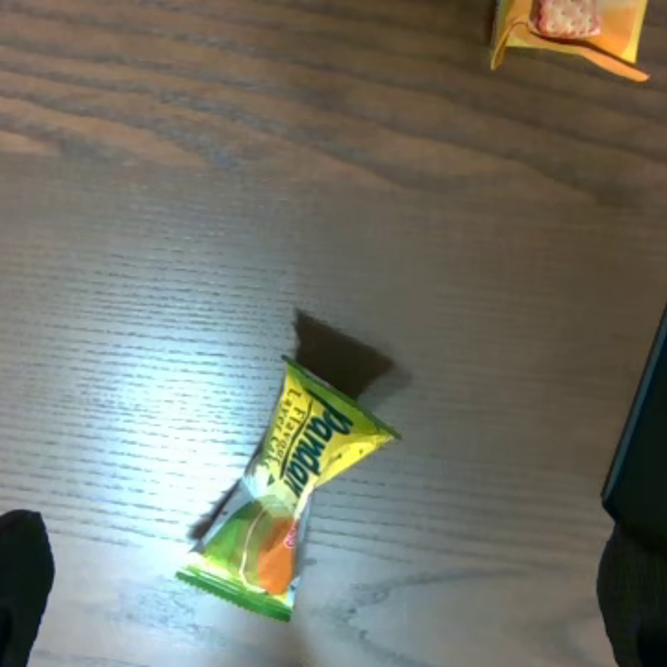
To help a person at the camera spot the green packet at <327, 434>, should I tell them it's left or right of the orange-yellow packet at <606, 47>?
left
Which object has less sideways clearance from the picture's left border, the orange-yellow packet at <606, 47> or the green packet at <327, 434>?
the green packet
